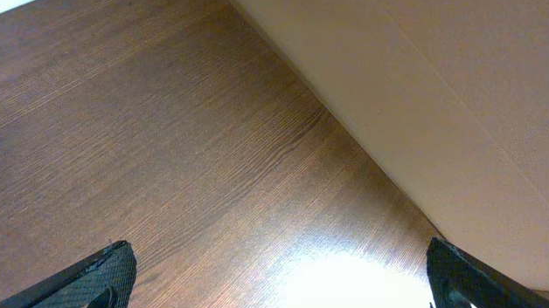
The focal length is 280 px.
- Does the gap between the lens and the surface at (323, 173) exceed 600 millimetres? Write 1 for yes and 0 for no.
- 0
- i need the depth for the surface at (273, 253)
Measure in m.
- It's roughly 0.417 metres from the lens.
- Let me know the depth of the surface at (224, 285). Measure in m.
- The surface at (224, 285) sits about 0.384 metres away.
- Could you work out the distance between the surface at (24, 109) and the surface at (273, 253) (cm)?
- It's about 39.7 centimetres.
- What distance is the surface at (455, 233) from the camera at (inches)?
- The surface at (455, 233) sits about 19.4 inches away.
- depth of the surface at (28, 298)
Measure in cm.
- The surface at (28, 298) sits about 5.8 centimetres away.
